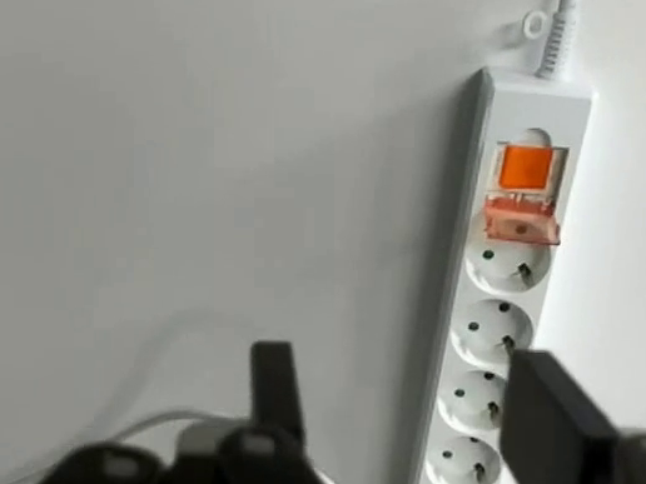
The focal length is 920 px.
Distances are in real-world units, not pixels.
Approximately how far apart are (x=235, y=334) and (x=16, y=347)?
0.453 feet

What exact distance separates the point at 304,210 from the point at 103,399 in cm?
18.0

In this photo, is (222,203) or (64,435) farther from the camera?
(64,435)

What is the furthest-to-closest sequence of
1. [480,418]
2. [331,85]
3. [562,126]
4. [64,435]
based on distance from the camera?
[64,435]
[480,418]
[331,85]
[562,126]

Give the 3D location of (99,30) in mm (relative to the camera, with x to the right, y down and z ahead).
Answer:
(-115, -108, 470)

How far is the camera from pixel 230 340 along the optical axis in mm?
535

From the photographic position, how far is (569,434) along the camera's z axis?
14.0cm

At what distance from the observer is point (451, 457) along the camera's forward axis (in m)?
0.520

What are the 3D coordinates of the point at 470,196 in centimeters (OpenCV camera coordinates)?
(7.1, -2.1, 45.8)

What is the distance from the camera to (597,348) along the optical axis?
1.729 feet

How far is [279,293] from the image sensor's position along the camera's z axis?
20.49 inches

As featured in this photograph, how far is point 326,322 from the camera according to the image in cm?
52.5

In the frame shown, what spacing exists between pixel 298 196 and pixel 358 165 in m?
0.036

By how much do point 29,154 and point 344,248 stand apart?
0.181m

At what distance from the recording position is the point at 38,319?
539mm

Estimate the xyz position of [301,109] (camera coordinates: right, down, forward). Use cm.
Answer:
(-1.2, -6.8, 47.9)

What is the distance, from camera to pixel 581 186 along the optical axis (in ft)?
1.607

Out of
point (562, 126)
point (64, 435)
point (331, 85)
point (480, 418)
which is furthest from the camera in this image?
point (64, 435)

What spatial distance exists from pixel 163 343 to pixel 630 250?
265mm

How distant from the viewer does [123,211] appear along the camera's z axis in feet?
1.666

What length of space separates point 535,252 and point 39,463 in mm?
342

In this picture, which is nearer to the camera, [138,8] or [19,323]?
[138,8]
